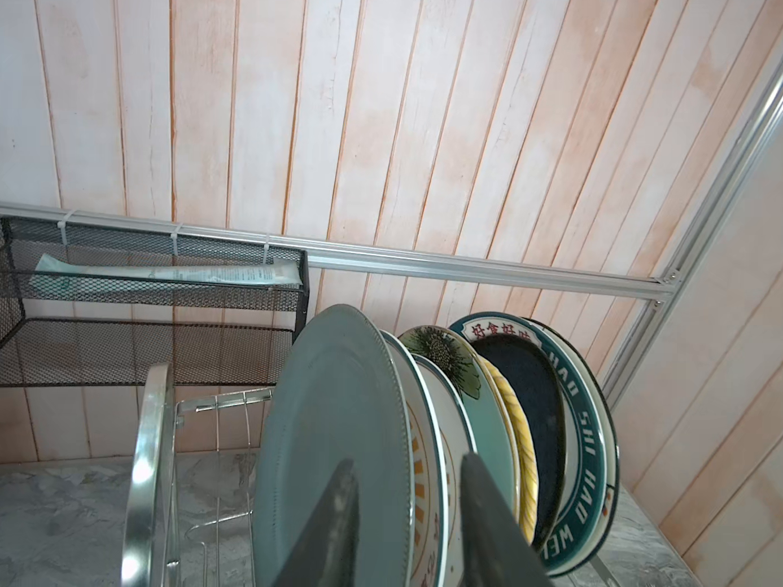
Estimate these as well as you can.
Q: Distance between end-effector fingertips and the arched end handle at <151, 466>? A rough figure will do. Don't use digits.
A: One hundred seventy-eight millimetres
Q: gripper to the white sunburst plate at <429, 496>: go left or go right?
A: Right
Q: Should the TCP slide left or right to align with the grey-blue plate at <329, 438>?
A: Left
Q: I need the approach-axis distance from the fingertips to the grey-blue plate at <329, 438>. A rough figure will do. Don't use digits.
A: One hundred thirty millimetres
